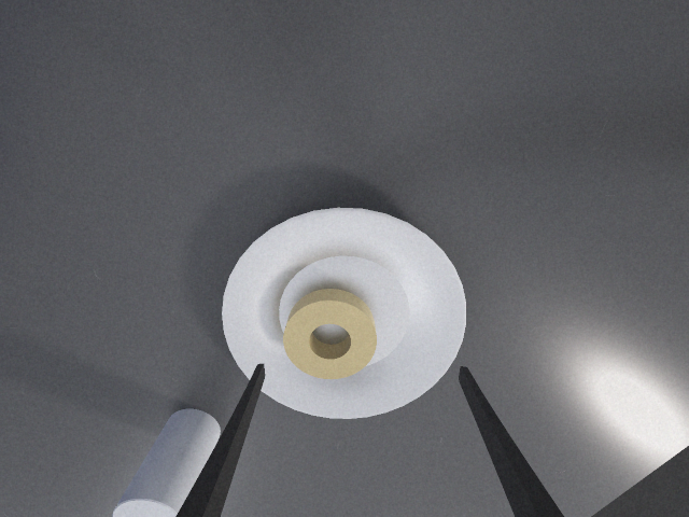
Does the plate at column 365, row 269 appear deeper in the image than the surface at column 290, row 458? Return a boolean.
false
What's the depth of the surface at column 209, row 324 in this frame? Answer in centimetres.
Close to 27.5 centimetres.
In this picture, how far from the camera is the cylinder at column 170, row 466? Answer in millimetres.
Estimated at 256 millimetres.
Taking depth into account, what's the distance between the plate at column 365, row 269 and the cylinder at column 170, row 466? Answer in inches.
Around 8.4 inches.
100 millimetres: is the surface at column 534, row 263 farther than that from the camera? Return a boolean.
true
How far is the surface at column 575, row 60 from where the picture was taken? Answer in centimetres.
Estimated at 20.5 centimetres.
